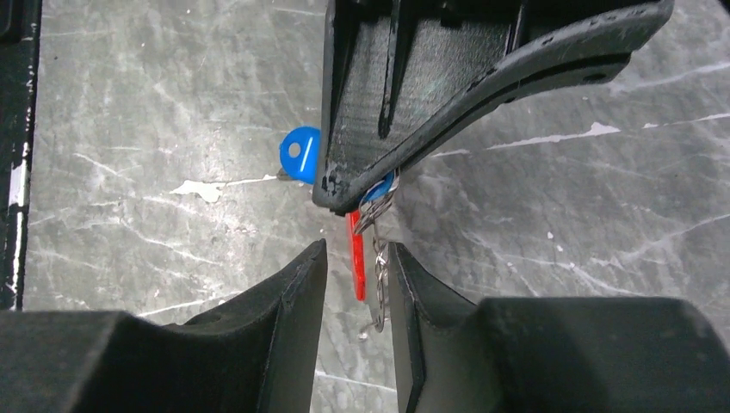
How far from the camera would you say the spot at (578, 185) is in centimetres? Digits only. 26.6
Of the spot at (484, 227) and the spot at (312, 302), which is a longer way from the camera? spot at (484, 227)
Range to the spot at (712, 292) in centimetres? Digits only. 24.9
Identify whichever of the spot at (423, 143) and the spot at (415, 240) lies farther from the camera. spot at (415, 240)
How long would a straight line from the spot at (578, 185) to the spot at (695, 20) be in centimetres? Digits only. 17.7
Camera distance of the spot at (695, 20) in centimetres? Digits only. 29.6
